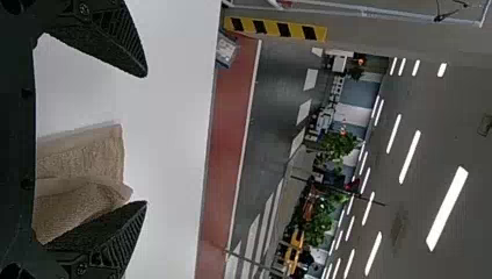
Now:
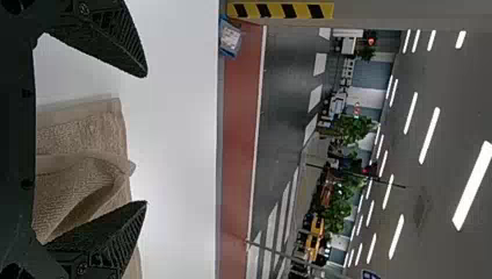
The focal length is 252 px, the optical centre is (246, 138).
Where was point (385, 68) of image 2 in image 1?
[373, 87]
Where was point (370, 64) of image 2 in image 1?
[359, 83]
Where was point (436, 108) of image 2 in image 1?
[417, 131]
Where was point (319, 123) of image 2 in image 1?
[306, 137]
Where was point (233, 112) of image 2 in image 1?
[223, 121]
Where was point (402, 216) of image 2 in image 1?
[379, 233]
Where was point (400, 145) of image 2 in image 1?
[382, 164]
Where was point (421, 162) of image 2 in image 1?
[401, 181]
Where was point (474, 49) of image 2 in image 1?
[454, 79]
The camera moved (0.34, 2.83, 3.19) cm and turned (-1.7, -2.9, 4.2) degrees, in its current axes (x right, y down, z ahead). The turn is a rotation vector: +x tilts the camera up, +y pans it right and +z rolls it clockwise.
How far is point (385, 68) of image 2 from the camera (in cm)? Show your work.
Match in image 1: (373, 87)
Lens distortion: small
Without the rotation = (373, 87) rotated by (1.7, 2.9, -4.2) degrees = (386, 68)
Shift in x = 386 - 385 = 1 px, too small to triangulate
Depth by eye ≈ 1359.8 cm
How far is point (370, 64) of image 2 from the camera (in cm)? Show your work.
Match in image 1: (359, 83)
Lens distortion: small
Without the rotation = (359, 83) rotated by (1.7, 2.9, -4.2) degrees = (371, 65)
Shift in x = 371 - 370 = 1 px, too small to triangulate
Depth by eye ≈ 1388.5 cm
